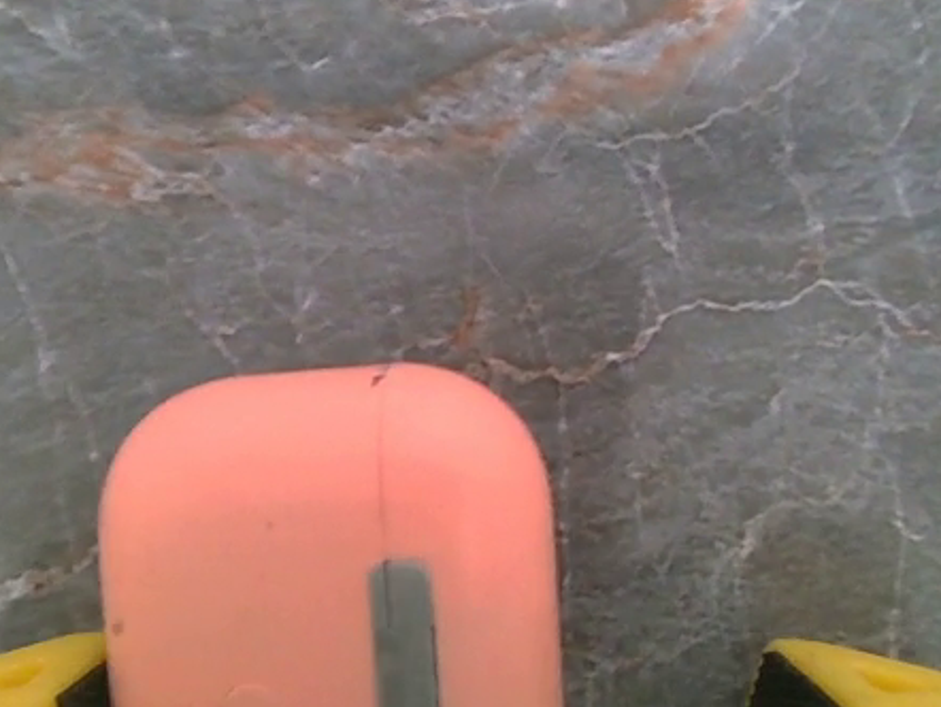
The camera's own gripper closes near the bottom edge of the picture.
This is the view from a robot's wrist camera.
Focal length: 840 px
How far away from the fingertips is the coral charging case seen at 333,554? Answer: About 0.029 m
